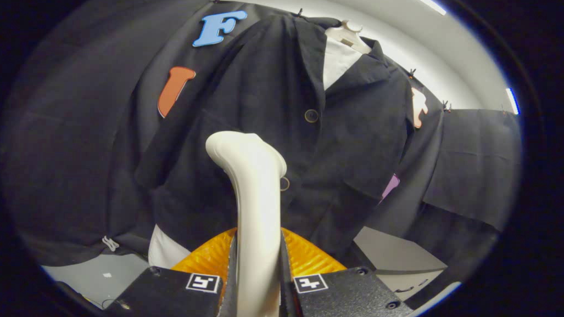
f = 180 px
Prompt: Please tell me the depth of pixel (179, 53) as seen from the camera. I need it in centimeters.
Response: approx. 60.3 centimeters

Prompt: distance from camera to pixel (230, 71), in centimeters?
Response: approx. 23.2 centimeters

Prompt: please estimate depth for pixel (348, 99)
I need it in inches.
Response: approx. 10.3 inches

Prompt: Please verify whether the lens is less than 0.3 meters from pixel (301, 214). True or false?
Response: true

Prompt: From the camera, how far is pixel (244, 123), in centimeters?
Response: approx. 23.8 centimeters

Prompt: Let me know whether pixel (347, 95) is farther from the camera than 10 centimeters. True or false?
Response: true

